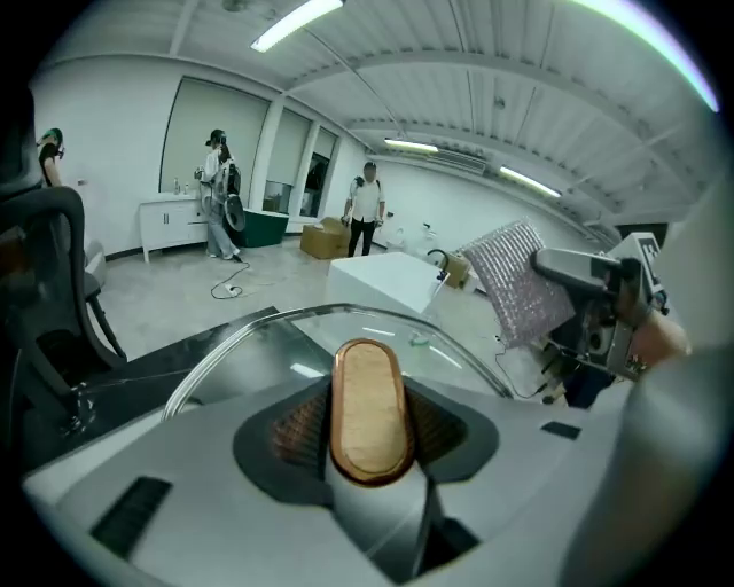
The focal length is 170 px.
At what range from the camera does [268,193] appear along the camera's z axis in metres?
2.93

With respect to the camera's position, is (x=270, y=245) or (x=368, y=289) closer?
(x=368, y=289)

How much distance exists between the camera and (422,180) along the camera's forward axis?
3.94 metres

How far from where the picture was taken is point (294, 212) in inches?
138.01

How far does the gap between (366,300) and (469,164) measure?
3.94 meters

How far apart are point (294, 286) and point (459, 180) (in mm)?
4388

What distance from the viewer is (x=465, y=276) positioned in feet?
12.52

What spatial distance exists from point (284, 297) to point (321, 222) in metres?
1.88

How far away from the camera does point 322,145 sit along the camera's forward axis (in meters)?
3.18

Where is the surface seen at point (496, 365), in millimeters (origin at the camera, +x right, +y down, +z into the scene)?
(1440, 833, 1576)

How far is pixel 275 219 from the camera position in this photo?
8.493 feet

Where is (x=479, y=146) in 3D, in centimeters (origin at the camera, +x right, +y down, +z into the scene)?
(191.8, -244.9, 209.9)

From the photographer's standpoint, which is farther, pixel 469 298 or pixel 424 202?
pixel 424 202

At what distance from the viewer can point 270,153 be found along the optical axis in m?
2.36

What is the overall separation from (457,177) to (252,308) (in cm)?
486.8

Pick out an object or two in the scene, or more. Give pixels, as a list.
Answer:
- wooden knob (369, 412)

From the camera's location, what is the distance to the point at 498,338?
2.11m

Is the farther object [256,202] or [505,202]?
[505,202]
